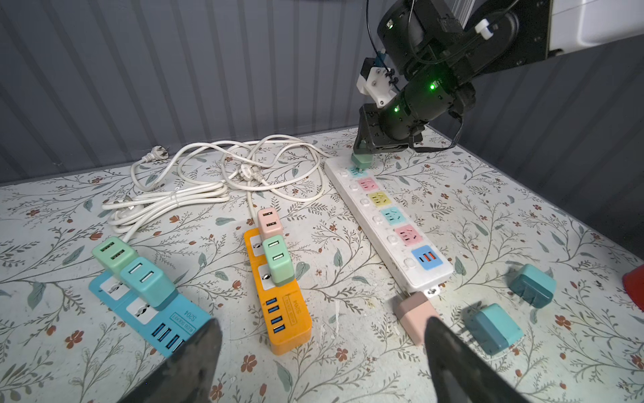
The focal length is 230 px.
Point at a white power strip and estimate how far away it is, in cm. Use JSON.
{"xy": [414, 261], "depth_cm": 32.6}
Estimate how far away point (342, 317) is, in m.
0.29
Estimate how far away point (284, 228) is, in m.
0.39
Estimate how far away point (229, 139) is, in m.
0.58
